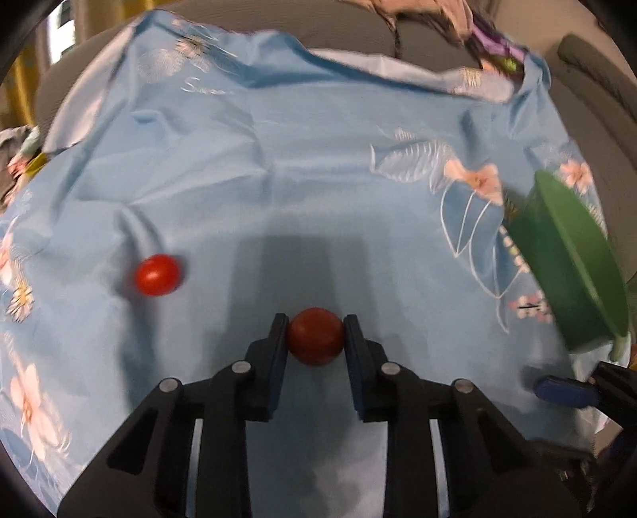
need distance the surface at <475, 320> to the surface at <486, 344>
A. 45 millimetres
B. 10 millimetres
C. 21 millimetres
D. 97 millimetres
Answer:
C
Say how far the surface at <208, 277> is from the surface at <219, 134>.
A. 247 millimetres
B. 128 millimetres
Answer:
B
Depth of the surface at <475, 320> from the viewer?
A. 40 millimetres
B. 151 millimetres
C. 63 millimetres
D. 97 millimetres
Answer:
B
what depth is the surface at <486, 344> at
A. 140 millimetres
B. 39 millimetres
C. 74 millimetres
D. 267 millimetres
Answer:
A
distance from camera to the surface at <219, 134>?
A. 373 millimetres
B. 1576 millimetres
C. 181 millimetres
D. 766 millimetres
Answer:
C
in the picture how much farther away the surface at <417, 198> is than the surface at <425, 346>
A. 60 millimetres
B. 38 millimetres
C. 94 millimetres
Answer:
A
